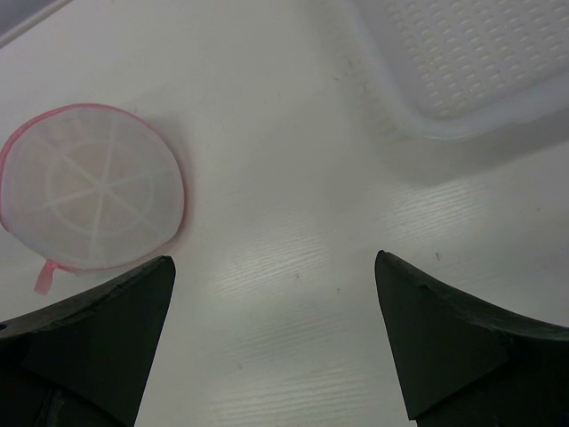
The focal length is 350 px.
Q1. Depth to the spot at pixel column 501, row 390, please. [centimeters] Round it. Answer in JSON.
A1. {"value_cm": 6}

Q2. Depth to the spot at pixel column 197, row 71, please. [centimeters] Round it. Answer in JSON.
A2. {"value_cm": 39}

Q3. Depth to the spot at pixel column 346, row 233, please. [centimeters] Round it. Answer in JSON.
A3. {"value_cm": 32}

Q4. Depth to the spot at pixel column 278, row 176, please. [centimeters] Round it. Answer in JSON.
A4. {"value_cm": 35}

Q5. Depth to the spot at pixel column 82, row 138, please. [centimeters] Round it. Answer in JSON.
A5. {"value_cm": 34}

Q6. Depth to the spot at pixel column 241, row 277, please. [centimeters] Round it. Answer in JSON.
A6. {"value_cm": 35}

Q7. Is the spot at pixel column 294, row 247 at less than 58 cm from the camera? Answer in JSON.
A7. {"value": true}

